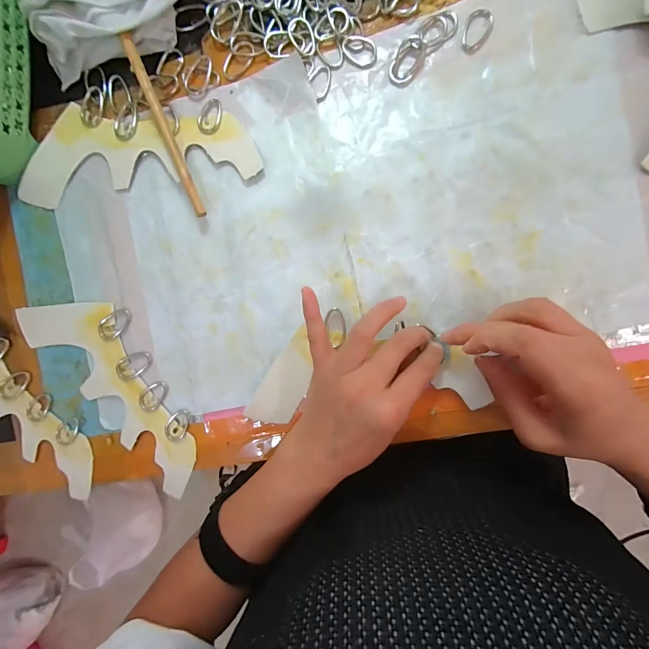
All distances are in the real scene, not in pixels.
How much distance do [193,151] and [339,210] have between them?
0.448 feet

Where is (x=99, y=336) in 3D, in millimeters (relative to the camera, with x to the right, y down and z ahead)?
(-205, 11, 313)

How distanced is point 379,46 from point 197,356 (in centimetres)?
29.8

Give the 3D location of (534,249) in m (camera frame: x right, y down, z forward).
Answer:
(0.164, -0.058, 0.267)

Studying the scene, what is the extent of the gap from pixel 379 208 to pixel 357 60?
12.0cm

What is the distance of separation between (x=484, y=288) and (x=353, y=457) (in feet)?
0.540

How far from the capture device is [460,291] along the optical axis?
0.274 metres

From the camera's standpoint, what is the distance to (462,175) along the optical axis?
0.270 metres

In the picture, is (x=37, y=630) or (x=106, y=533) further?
(x=37, y=630)

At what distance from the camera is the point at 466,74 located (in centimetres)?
26.7

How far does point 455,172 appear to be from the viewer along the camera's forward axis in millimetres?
270

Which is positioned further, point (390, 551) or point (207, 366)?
point (207, 366)

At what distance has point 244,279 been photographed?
0.296m

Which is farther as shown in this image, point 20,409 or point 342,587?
point 20,409

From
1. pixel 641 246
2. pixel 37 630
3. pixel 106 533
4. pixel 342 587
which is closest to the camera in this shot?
pixel 342 587

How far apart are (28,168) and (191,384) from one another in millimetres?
245

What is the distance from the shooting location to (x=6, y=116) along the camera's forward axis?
0.280 meters

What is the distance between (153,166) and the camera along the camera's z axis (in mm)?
300

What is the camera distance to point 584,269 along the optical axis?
0.859ft

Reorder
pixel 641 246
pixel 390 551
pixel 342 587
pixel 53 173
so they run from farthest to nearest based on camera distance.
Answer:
1. pixel 53 173
2. pixel 641 246
3. pixel 390 551
4. pixel 342 587

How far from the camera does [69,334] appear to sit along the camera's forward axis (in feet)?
1.045

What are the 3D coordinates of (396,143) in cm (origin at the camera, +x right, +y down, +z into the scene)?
(5.7, -14.5, 27.4)

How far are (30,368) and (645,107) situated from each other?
1.847 ft
